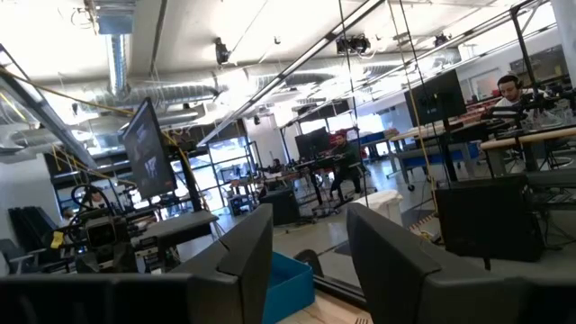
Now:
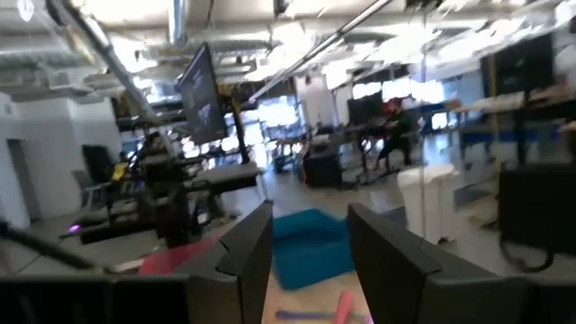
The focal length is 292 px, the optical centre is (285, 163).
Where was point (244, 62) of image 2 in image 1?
[191, 108]
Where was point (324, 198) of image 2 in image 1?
[283, 235]
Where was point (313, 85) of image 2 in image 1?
[262, 125]
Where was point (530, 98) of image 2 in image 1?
[449, 124]
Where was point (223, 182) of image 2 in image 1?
[176, 233]
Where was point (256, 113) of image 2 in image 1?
[207, 157]
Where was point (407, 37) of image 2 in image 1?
[343, 76]
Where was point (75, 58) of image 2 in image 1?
[0, 115]
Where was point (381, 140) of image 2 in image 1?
[331, 172]
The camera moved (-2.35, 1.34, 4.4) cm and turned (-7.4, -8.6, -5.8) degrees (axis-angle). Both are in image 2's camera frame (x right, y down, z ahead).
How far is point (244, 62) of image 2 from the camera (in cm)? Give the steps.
In image 1: (191, 108)
Lens distortion: small
With the camera's turn undone = (191, 108) rotated by (7.4, 8.6, 5.8) degrees = (243, 63)
Parallax in x = 243 - 244 = -1 px, too small to triangulate
Depth by eye ≈ 523.1 cm
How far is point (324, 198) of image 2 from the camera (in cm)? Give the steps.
In image 1: (283, 235)
Lens distortion: small
With the camera's turn undone = (283, 235) rotated by (7.4, 8.6, 5.8) degrees = (321, 198)
Parallax in x = 321 - 324 = -3 px, too small to triangulate
Depth by eye ≈ 421.0 cm
